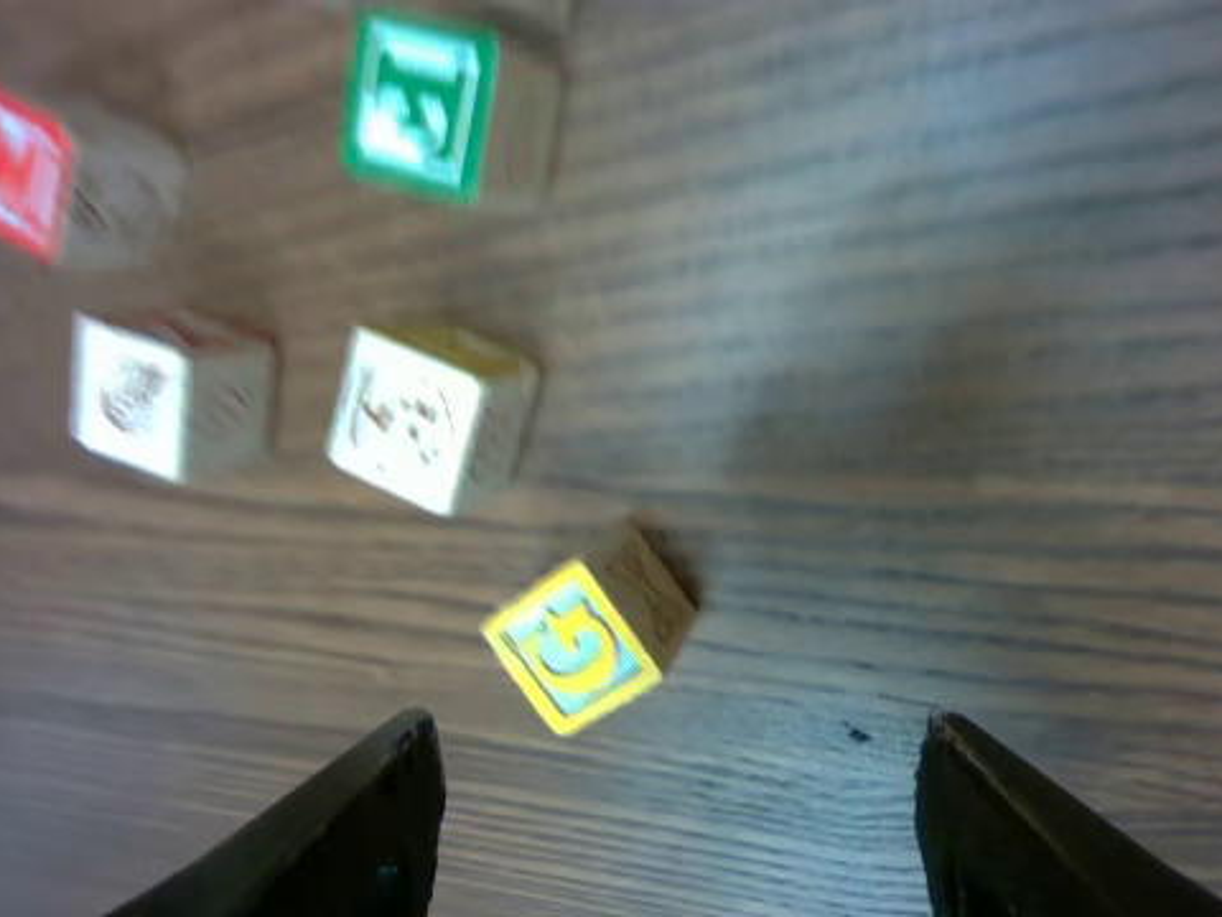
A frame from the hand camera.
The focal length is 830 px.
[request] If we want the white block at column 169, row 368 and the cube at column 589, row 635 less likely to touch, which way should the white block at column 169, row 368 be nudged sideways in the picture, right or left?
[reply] left
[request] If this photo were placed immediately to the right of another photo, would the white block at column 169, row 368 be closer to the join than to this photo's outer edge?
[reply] yes
